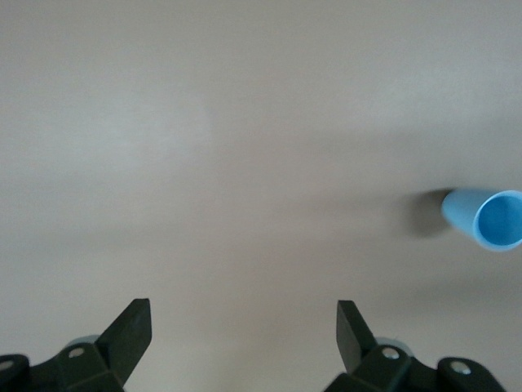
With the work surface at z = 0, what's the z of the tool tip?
Around 35 centimetres.
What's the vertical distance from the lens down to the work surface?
Around 50 centimetres.
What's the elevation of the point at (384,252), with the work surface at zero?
Around 0 centimetres.
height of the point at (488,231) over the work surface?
Around 5 centimetres.
